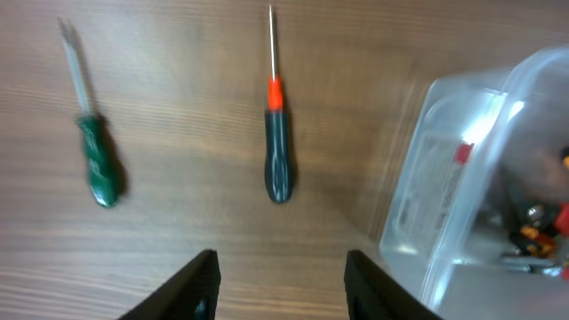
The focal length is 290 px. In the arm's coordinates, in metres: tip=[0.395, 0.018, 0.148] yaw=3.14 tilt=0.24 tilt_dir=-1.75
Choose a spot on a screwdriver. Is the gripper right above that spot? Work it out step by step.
Screwdriver: at (277, 161)
Going straight down, the gripper lands at: (276, 165)
Error right in the image ≈ 0.001 m
Error up in the image ≈ 0.004 m
Image right, in the arm's axes = (cos(yaw), sin(yaw)) = (cos(3.14), sin(3.14)) = (-1.000, 0.002)
Image up, in the arm's axes = (-sin(yaw), cos(yaw)) = (-0.002, -1.000)
Move = error right × image right + error up × image up = 0.001 × (-1.000, 0.002) + 0.004 × (-0.002, -1.000) = (-0.001, -0.004) m
New position = tip + move = (0.395, 0.018) + (-0.001, -0.004) = (0.394, 0.014) m
Distance to move = √((-0.001)² + (-0.004)²) = 0.004 m
Lined up (within 0.02 m)? 0.004 < 0.02, so yes
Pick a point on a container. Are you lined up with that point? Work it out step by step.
Container: at (492, 128)
Going straight down, the gripper lands at: (276, 165)
Error right in the image ≈ 0.186 m
Error up in the image ≈ 0.029 m
Image right, in the arm's axes = (cos(yaw), sin(yaw)) = (cos(3.14), sin(3.14)) = (-1.000, 0.002)
Image up, in the arm's axes = (-sin(yaw), cos(yaw)) = (-0.002, -1.000)
Move = error right × image right + error up × image up = 0.186 × (-1.000, 0.002) + 0.029 × (-0.002, -1.000) = (-0.186, -0.029) m
New position = tip + move = (0.395, 0.018) + (-0.186, -0.029) = (0.209, -0.011) m
Distance to move = √((-0.186)² + (-0.029)²) = 0.188 m
Lined up (within 0.02 m)? 0.188 ≥ 0.02, so no
